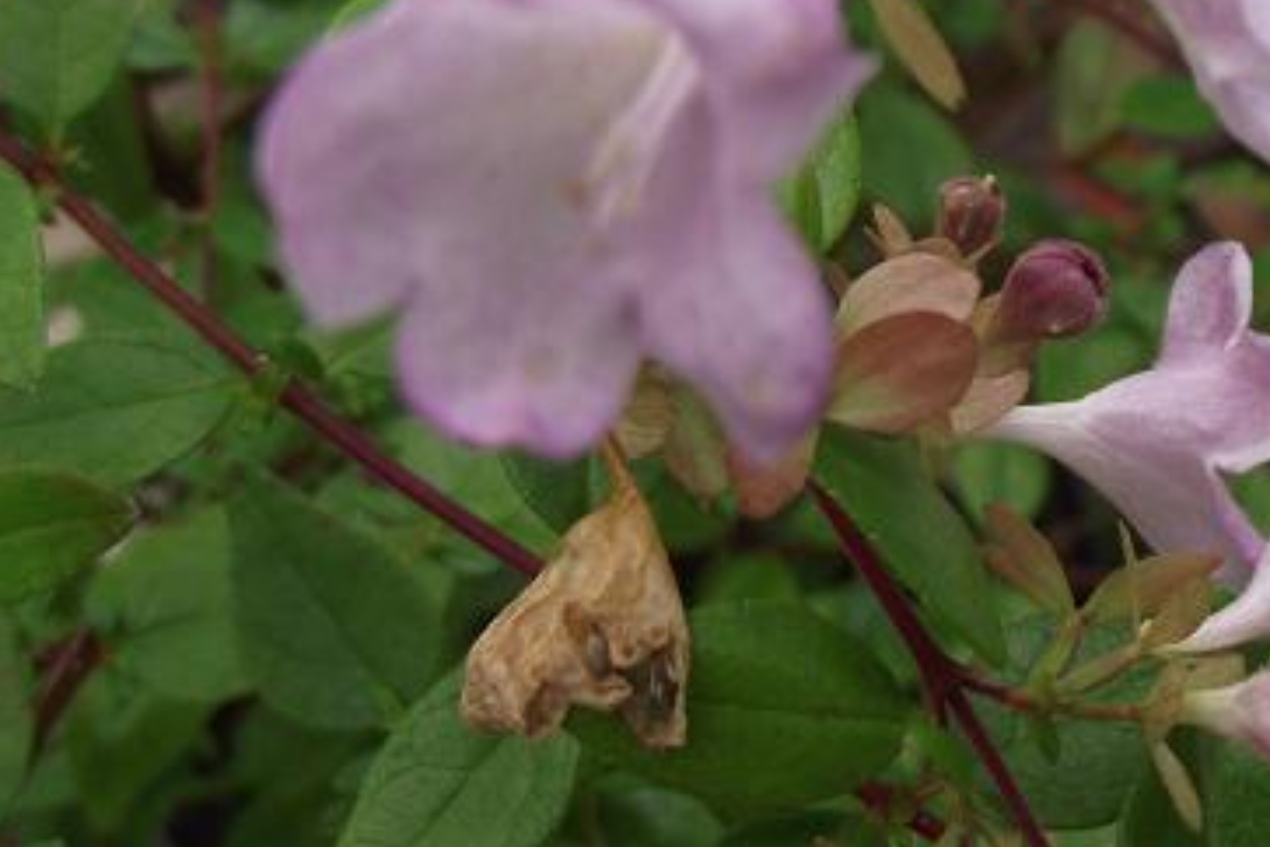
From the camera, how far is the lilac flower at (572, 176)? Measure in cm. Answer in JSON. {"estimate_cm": 24.4}
